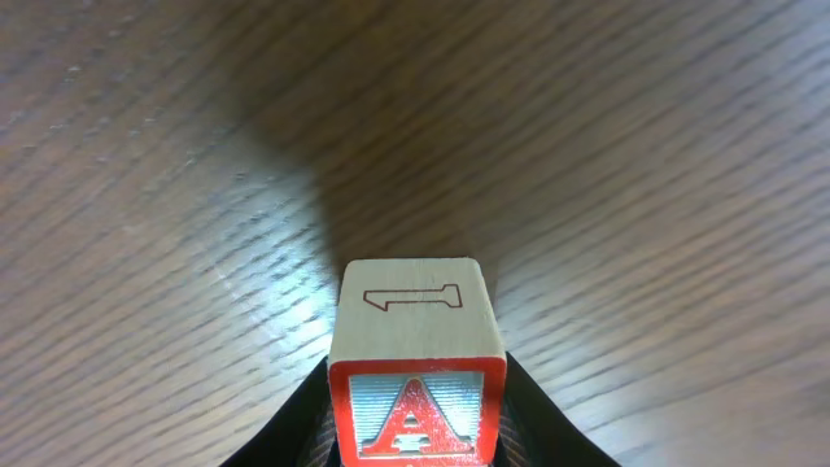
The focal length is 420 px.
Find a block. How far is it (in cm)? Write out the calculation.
Location: (416, 356)
Edge pixels: (328, 362), (505, 362)
Size in the image = 505 − 328 = 177 px
Physical size ≈ 3.0 cm
Distance from the camera = focal length × physical size ÷ size in the image = 420 × 3.0 ÷ 177 = 7.1 cm
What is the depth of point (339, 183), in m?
0.09
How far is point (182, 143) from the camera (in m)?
0.08
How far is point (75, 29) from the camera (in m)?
0.07
